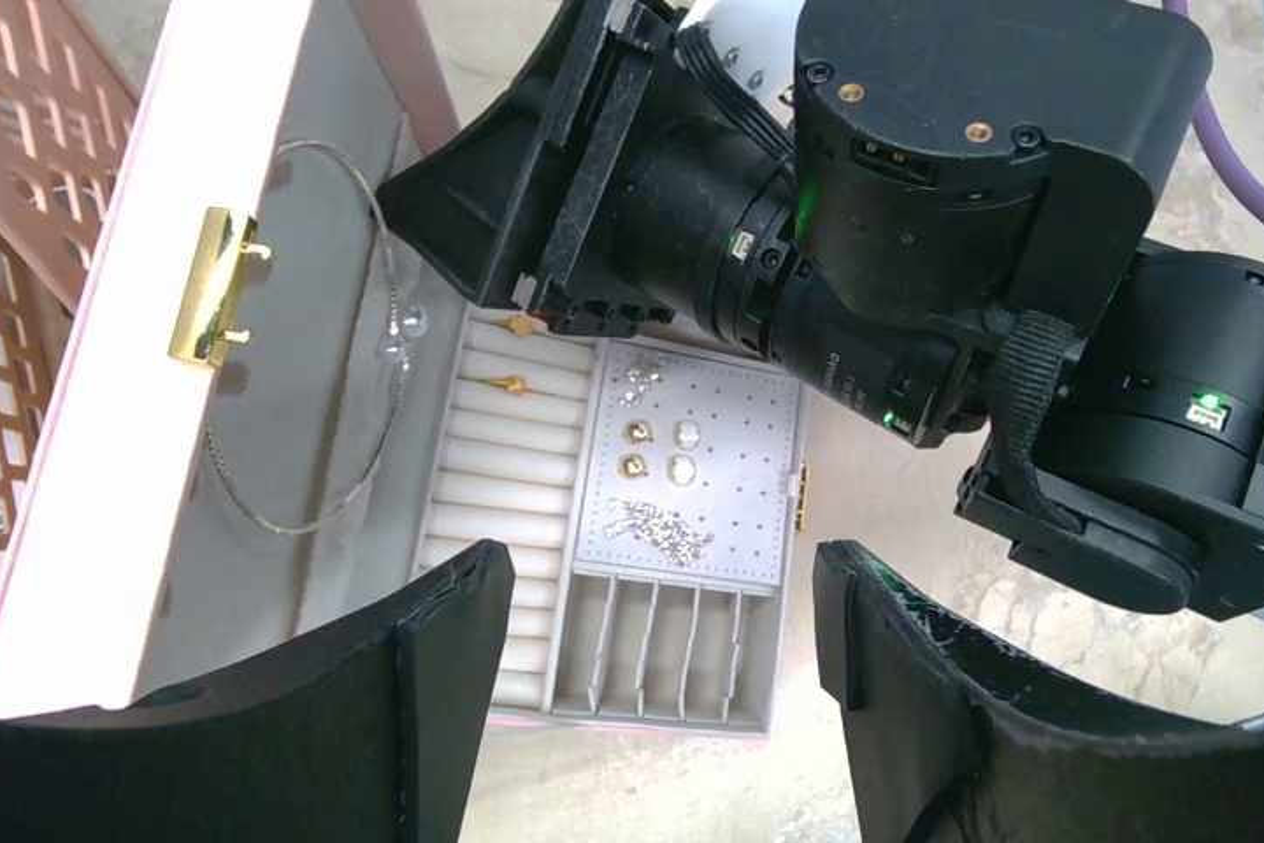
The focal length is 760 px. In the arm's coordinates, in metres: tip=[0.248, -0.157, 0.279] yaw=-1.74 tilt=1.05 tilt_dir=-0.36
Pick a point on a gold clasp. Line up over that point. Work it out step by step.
Gold clasp: at (206, 332)
Spot straight below the gripper: (550, 566)
Error right in the image ≈ -0.089 m
Error up in the image ≈ 0.042 m
Image right, in the arm's axes = (cos(yaw), sin(yaw)) = (cos(-1.74), sin(-1.74)) = (-0.168, -0.986)
Image up, in the arm's axes = (-sin(yaw), cos(yaw)) = (0.986, -0.168)
Move = error right × image right + error up × image up = -0.089 × (-0.168, -0.986) + 0.042 × (0.986, -0.168) = (0.056, 0.081) m
Target = tip + move = (0.248, -0.157) + (0.056, 0.081) = (0.304, -0.076) m
Distance to move = √(0.056² + 0.081²) = 0.098 m
Lined up before moving (within 0.02 m)? 0.098 ≥ 0.02, so no
